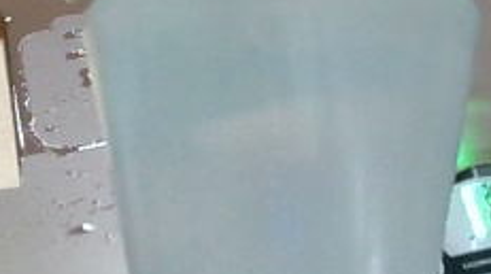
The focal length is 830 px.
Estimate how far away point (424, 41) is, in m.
0.130
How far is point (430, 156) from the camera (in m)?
0.132
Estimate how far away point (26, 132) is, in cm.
70.5
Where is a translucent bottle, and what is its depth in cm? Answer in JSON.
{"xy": [279, 226], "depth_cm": 12.4}
